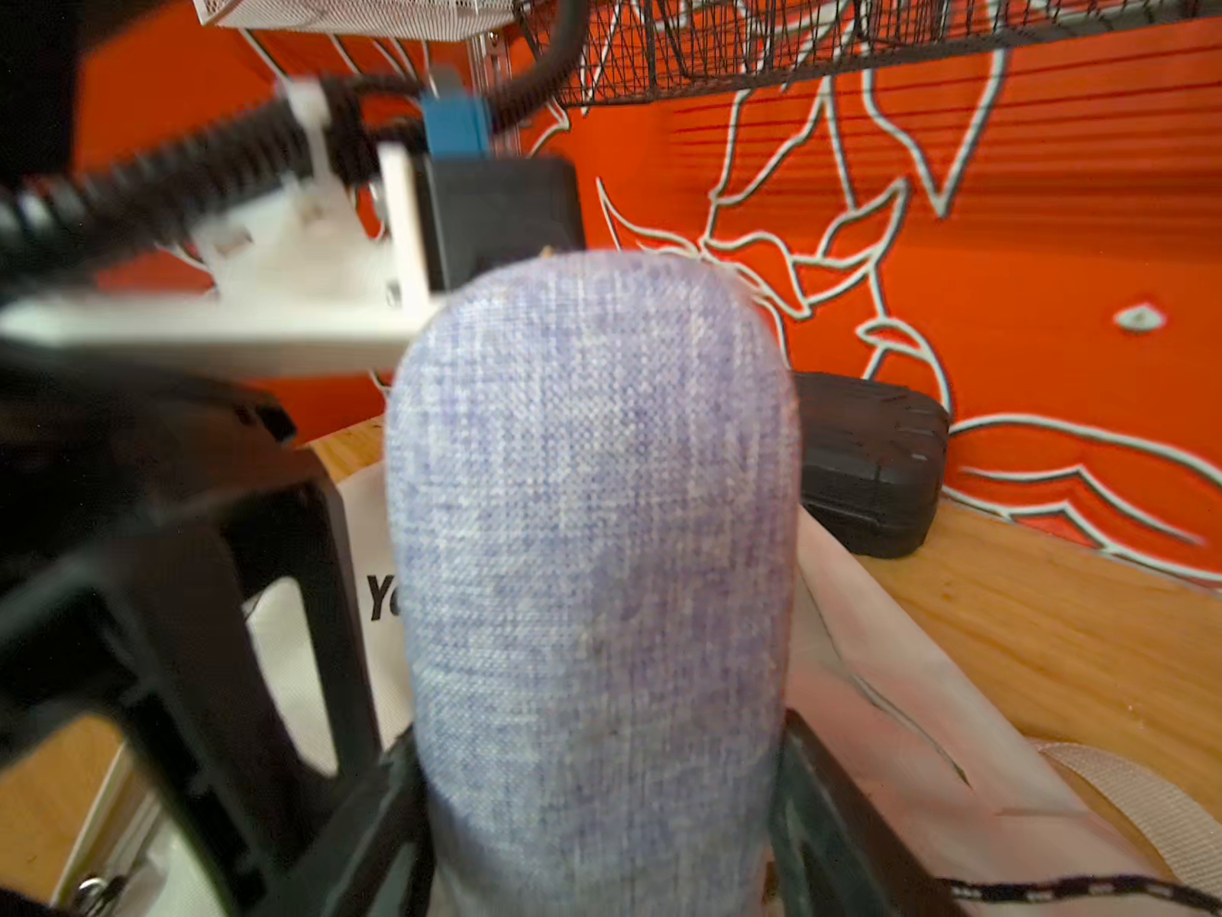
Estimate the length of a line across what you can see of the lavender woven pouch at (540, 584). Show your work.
Physical size ≈ 5.6 cm
Opposite edges: (399, 584), (791, 584)
Size in pixels = 791 - 399 = 392 px
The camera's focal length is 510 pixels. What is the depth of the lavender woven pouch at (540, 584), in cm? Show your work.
Distance from the camera = focal length * physical size / size in pixels = 510 * 5.6 / 392 = 7.3 cm
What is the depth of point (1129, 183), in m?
0.293
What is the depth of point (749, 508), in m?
0.070
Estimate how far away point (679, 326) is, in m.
0.064
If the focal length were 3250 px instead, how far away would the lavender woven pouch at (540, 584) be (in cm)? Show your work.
Distance from the camera = focal length * physical size / size in pixels = 3250 * 5.6 / 392 = 46.4 cm
